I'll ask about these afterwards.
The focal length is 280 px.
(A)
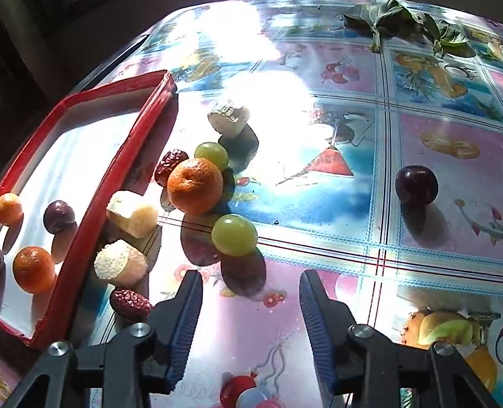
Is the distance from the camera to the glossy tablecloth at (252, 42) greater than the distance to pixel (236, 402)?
Yes.
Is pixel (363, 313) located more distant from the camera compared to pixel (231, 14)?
No.
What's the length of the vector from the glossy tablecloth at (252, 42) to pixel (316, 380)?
39.1 cm.
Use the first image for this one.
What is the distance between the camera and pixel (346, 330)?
7.9 cm.
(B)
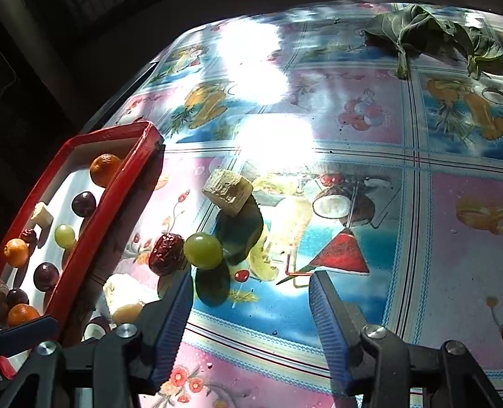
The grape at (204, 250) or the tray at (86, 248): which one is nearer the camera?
The grape.
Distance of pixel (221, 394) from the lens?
12.7 cm.
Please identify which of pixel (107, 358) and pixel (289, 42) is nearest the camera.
Pixel (107, 358).
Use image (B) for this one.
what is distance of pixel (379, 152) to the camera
18.9 cm.
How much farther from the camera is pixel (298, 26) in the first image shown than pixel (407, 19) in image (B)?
7.5 cm.
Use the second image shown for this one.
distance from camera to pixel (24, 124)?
123.8 cm.
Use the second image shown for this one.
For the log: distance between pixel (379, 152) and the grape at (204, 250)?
14.0 cm.
